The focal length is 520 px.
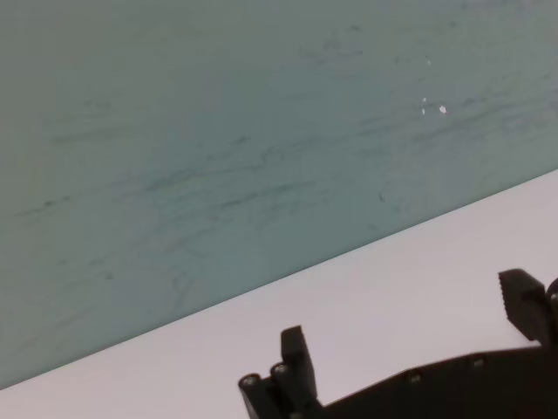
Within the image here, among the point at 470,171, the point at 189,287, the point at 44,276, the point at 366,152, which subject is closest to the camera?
the point at 44,276

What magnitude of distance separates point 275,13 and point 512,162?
1.189ft

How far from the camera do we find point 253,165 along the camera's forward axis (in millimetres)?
574

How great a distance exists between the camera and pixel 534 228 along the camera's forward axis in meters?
0.553

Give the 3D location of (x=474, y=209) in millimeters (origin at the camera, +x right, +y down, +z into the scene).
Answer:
(234, -12, 650)

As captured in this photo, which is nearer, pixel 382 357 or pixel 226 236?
pixel 382 357

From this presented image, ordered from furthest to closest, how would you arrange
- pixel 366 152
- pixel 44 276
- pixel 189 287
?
pixel 366 152 → pixel 189 287 → pixel 44 276

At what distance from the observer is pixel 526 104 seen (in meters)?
0.680

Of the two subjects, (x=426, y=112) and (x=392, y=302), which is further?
(x=426, y=112)

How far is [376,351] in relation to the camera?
40.5 centimetres

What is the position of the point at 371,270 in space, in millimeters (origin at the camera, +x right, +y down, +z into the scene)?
(92, 54, 559)

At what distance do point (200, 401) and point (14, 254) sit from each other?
24.9cm

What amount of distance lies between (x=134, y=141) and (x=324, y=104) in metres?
0.211

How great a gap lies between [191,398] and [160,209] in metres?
0.211

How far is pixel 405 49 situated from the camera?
0.612m

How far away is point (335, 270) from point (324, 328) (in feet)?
0.432

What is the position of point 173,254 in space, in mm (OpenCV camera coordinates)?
(-119, 38, 563)

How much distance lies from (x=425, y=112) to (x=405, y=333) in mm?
315

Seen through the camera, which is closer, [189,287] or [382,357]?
[382,357]

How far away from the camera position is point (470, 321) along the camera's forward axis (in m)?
0.410

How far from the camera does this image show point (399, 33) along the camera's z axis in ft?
1.988

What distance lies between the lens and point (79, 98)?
0.507 metres

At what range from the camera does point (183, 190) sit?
21.82 inches
